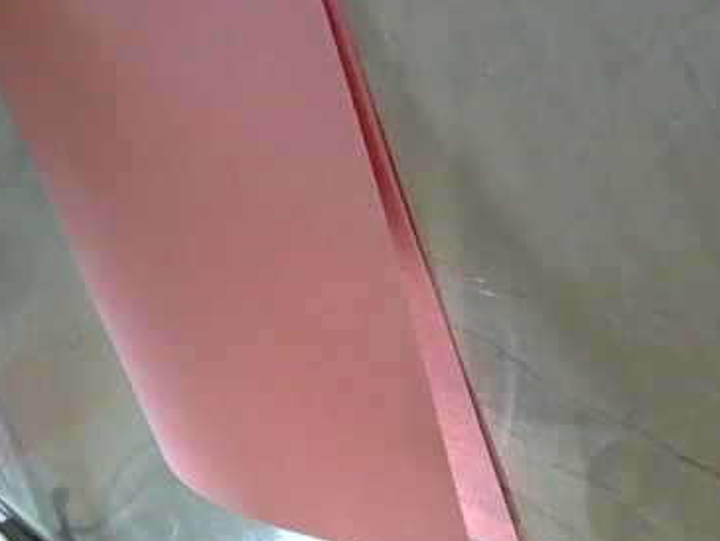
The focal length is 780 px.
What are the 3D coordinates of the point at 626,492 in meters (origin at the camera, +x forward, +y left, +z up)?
(0.086, -0.031, -0.025)

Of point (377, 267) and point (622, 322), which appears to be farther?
point (377, 267)

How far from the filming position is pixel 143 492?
0.780 feet

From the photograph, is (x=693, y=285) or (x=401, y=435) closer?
(x=693, y=285)

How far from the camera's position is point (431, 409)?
10.6 cm

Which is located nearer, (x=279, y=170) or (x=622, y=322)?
(x=622, y=322)

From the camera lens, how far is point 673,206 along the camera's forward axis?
0.065m

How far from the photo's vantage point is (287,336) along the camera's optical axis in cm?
12.5

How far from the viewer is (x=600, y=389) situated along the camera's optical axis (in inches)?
3.20

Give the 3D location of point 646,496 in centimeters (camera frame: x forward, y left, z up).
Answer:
(8.4, -3.2, -2.5)

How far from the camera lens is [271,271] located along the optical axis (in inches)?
4.67

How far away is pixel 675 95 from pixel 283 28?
4.8 centimetres

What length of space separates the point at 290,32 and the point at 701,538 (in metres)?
0.073

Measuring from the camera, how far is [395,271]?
0.318 ft

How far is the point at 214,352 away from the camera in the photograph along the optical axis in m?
0.148

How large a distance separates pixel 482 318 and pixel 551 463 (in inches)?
0.81

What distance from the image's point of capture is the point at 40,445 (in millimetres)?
314

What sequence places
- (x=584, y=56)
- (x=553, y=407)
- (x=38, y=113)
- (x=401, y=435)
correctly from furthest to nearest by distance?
1. (x=38, y=113)
2. (x=401, y=435)
3. (x=553, y=407)
4. (x=584, y=56)

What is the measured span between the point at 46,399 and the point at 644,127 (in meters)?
0.251

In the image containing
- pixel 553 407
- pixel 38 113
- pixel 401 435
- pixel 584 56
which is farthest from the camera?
pixel 38 113

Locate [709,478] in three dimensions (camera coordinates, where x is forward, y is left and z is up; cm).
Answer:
(7.6, -3.6, -2.1)

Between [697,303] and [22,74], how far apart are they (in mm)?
131

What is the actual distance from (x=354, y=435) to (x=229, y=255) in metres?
0.035
